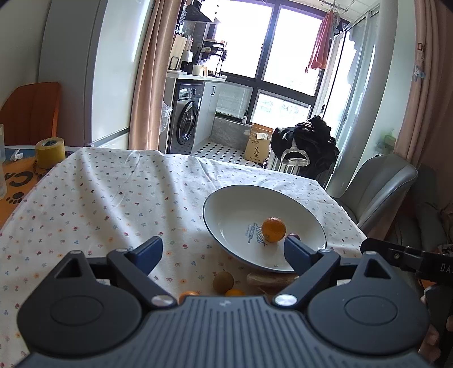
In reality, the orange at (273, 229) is 39mm wide.
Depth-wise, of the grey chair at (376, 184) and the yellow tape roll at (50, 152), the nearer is the yellow tape roll.
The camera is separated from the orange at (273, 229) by 323mm.
